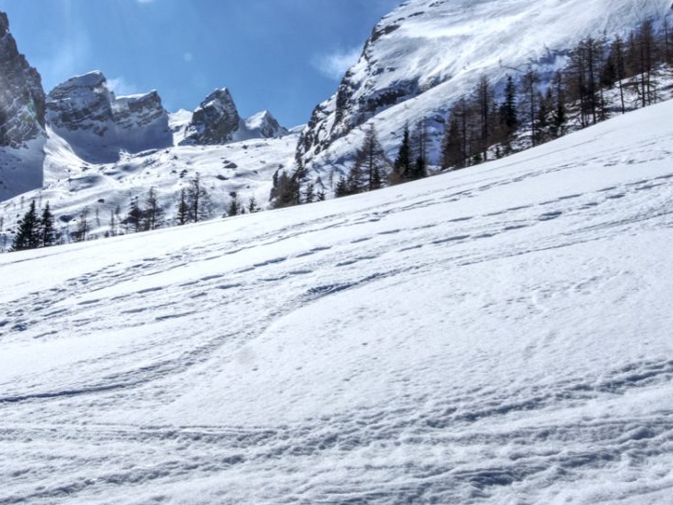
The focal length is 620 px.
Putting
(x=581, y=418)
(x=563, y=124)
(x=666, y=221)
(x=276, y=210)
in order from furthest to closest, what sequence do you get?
1. (x=563, y=124)
2. (x=276, y=210)
3. (x=666, y=221)
4. (x=581, y=418)

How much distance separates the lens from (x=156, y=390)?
4.82 metres

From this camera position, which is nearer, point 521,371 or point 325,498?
point 325,498

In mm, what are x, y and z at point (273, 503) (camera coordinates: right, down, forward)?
(-355, 1207, 3267)

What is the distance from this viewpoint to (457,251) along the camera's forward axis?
839 centimetres

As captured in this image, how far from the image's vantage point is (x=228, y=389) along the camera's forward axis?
4750 mm

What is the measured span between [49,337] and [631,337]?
5.57 metres

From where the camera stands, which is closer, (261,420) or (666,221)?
(261,420)

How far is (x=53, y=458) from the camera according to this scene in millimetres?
3903

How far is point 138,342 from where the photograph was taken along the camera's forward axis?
6071 mm

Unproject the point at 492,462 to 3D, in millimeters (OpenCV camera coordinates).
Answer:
(738, 1026, 3510)

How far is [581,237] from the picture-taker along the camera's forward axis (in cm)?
824

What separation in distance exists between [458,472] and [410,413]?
0.66 m

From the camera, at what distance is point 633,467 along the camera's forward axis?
3.42 m

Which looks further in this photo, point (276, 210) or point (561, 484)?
point (276, 210)

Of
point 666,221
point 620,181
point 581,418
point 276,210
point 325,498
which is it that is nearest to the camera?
point 325,498

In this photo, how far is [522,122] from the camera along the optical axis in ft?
235

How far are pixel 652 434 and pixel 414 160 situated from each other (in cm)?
6335

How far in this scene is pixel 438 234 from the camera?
31.3 ft

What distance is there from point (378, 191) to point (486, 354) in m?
13.2

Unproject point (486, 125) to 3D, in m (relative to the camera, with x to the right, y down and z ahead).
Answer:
(15.75, -14.55, 69.74)

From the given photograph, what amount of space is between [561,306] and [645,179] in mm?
6808

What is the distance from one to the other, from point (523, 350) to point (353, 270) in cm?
344
